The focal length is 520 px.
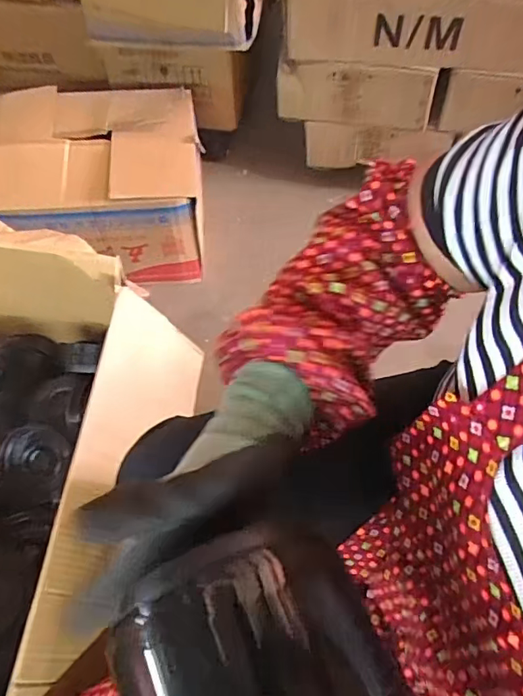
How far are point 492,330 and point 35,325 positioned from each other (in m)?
0.894

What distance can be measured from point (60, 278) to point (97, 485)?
0.372 metres

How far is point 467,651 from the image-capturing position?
32.2 centimetres

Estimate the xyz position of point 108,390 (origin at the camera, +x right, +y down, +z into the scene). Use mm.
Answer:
(-215, 59, 722)

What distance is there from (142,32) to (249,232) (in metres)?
0.635

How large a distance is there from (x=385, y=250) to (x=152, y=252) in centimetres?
124.0

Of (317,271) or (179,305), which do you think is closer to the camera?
(317,271)

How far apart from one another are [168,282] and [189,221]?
0.254 m

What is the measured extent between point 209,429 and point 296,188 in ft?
5.589

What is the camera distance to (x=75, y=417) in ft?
2.691

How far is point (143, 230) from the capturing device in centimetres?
142.8

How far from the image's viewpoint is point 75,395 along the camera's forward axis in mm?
841

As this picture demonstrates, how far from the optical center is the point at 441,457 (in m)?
0.317

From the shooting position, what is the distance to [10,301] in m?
0.925

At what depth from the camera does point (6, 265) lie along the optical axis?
0.837m

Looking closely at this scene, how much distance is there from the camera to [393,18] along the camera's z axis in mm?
1334

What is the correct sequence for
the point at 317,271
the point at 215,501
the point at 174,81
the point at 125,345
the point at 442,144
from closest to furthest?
1. the point at 215,501
2. the point at 317,271
3. the point at 125,345
4. the point at 442,144
5. the point at 174,81

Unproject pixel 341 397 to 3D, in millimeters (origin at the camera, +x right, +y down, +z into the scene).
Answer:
(49, 31, 320)

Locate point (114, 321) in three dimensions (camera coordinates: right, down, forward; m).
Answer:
(-0.210, -0.038, 0.735)

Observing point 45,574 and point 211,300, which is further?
point 211,300

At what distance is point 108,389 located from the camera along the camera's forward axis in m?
0.722

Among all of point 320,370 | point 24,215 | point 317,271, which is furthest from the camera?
point 24,215

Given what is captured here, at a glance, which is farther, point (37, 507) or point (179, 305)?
point (179, 305)
